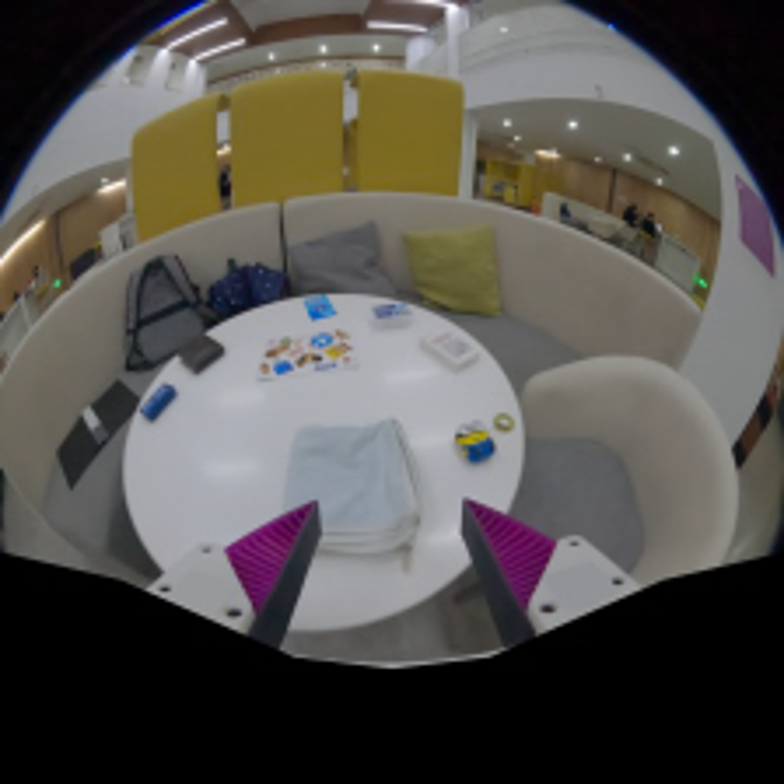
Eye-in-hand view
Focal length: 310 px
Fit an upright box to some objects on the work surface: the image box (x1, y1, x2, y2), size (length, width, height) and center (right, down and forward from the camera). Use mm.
light blue folded cloth: [284, 420, 420, 553], [206, 183, 28], [-59, 128, 420] mm

